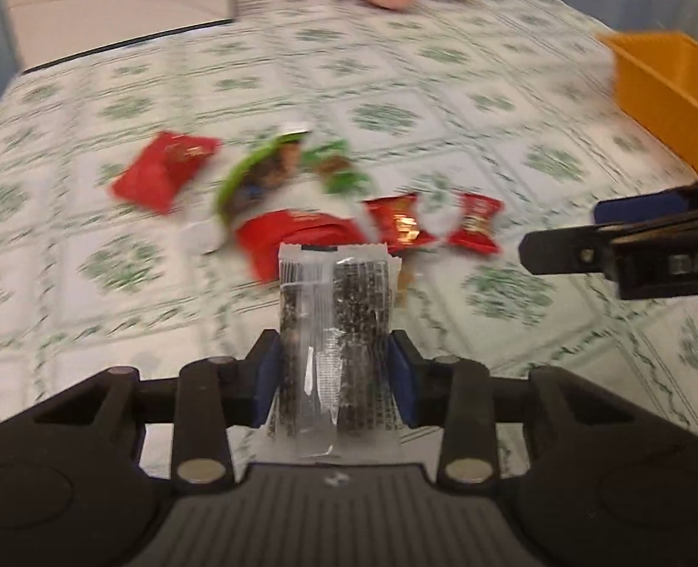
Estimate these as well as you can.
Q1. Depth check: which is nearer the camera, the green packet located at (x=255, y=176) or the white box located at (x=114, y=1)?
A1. The green packet is closest.

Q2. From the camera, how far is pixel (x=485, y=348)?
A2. About 21.9 centimeters.

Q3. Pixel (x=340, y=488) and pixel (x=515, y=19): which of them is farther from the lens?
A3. It would be pixel (x=515, y=19).

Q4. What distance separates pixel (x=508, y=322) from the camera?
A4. Depth: 22.8 centimeters.

